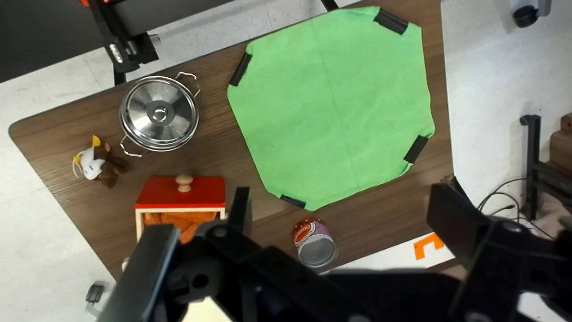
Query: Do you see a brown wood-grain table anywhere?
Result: yes
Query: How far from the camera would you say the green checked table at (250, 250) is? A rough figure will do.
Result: not in view
